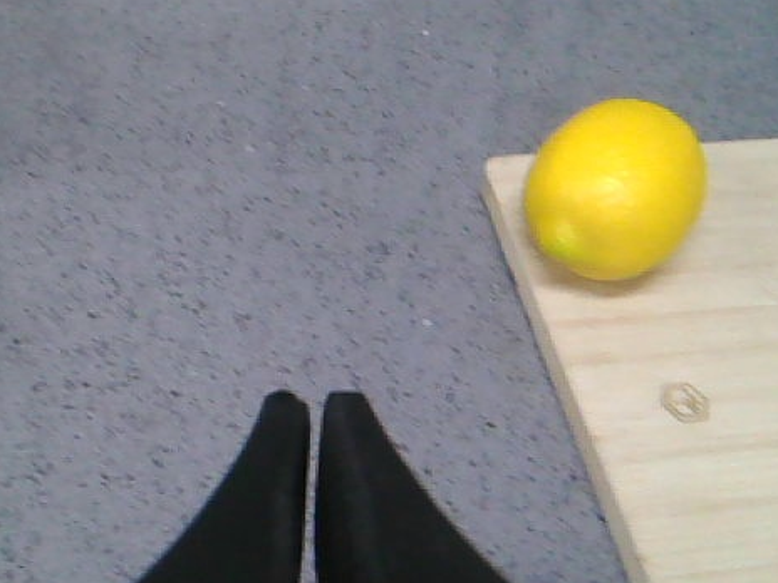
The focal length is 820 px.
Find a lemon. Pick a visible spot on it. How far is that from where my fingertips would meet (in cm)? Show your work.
Where the fingertips would meet: pixel (313, 452), depth ≈ 11.6 cm
Lemon: pixel (614, 188), depth ≈ 31.1 cm
Forward = object depth - fingertip depth = 31.1 - 11.6 = 19.5 cm
Right of the fingertips ≈ 11.2 cm
Down from the fingertips ≈ -4.4 cm
Total distance = √(forward² + right² + down²) = √(19.5² + 11.2² + (-4.4)²) = 22.9 cm
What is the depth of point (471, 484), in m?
0.307
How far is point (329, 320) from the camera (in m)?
0.358
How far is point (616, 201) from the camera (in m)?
0.310
